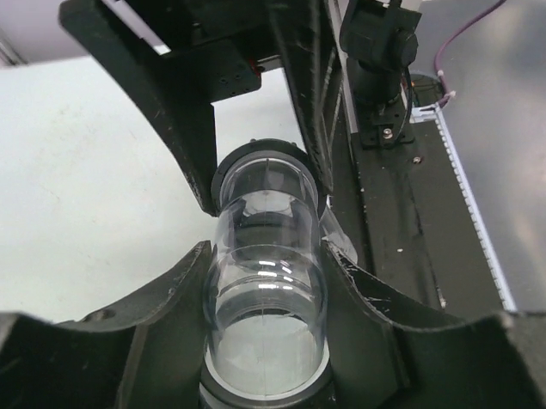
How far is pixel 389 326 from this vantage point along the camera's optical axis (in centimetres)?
6.3

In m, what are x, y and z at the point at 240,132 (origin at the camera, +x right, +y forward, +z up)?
(-0.050, 0.506, 0.108)

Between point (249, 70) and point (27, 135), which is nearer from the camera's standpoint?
point (249, 70)

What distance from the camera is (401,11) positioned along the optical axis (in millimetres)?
363

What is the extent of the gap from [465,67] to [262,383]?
559mm

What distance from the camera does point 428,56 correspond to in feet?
1.731

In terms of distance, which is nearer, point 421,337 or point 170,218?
point 421,337

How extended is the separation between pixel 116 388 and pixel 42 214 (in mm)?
516

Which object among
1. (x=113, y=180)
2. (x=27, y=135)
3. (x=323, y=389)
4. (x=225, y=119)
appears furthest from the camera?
(x=27, y=135)

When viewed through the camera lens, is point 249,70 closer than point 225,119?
Yes

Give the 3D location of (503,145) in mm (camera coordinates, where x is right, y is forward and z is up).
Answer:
(290, 417, 74)

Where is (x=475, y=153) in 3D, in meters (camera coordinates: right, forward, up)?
(0.253, 0.417, 0.064)

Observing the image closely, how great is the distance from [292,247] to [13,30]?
885mm

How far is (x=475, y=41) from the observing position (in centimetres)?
53.1

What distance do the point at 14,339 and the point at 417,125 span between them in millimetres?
489

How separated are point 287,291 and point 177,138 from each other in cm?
10.7

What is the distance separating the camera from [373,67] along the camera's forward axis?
1.386 feet

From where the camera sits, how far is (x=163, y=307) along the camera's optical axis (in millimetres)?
82

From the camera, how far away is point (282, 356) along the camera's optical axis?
4.25 inches

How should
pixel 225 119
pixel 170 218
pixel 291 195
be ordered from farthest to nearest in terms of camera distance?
pixel 225 119 → pixel 170 218 → pixel 291 195

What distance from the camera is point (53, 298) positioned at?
15.65 inches

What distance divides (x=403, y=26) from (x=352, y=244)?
251mm

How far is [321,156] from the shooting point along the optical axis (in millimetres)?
167
